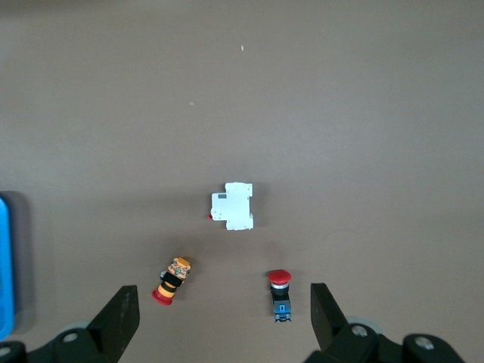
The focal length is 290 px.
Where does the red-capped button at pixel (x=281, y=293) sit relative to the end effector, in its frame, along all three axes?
7.7 centimeters right / 16.0 centimeters down / 30.2 centimeters forward
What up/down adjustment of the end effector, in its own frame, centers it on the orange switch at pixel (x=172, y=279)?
14.1 centimeters down
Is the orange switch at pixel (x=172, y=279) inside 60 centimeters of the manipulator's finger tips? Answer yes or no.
yes
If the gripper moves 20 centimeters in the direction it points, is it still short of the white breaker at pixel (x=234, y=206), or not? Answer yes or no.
yes
